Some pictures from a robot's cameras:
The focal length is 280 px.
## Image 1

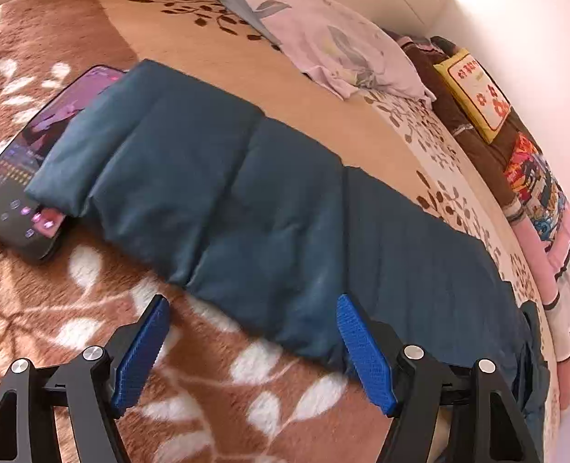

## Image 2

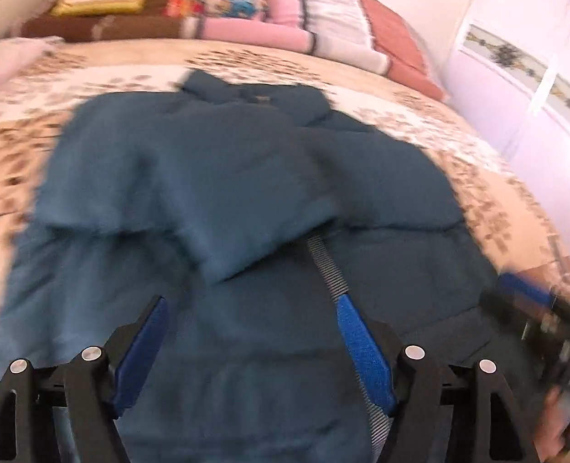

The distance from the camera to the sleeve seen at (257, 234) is 19cm.
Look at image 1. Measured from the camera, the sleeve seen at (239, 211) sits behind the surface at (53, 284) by 4cm.
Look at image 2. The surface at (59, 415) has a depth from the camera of 8cm.
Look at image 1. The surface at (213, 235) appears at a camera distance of 12cm.
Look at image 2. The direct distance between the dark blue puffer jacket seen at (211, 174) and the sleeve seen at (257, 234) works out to 6cm.
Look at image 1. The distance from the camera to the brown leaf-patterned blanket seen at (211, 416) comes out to 9cm.
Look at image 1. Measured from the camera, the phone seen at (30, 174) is 9cm away.
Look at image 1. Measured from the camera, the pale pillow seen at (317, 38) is 29cm away.
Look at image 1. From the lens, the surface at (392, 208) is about 19cm away.
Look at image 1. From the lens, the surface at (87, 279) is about 9cm away.
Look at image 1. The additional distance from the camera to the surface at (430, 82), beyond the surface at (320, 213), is 58cm.
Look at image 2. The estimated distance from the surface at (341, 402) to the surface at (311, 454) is 4cm.
